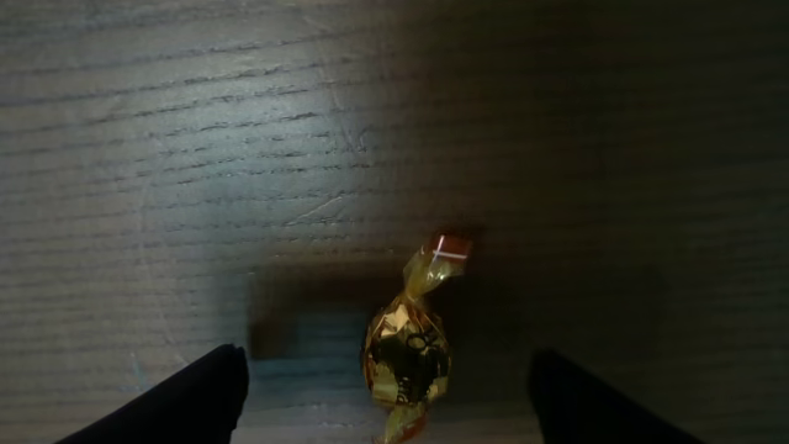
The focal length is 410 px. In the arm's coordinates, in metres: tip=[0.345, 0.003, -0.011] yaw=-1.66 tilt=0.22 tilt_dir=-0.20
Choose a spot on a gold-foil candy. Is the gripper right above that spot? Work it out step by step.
Gold-foil candy: at (404, 352)
Going straight down, the gripper lands at: (393, 349)
Gap right in the picture: about 0.002 m
Gap up in the picture: about 0.005 m
Picture right, in the arm's axes = (cos(yaw), sin(yaw)) = (cos(-1.66), sin(-1.66)) = (-0.089, -0.996)
Picture up, in the arm's axes = (-sin(yaw), cos(yaw)) = (0.996, -0.089)
Move = gap right * picture right + gap up * picture up = 0.002 * (-0.089, -0.996) + 0.005 * (0.996, -0.089) = (0.005, -0.002) m
Target = tip + move = (0.345, 0.003) + (0.005, -0.002) = (0.350, 0.001) m
Length of the move = sqrt(0.005^2 + (-0.002)^2) = 0.005 m
Lined up (within 0.02 m)? 0.005 < 0.02, so yes
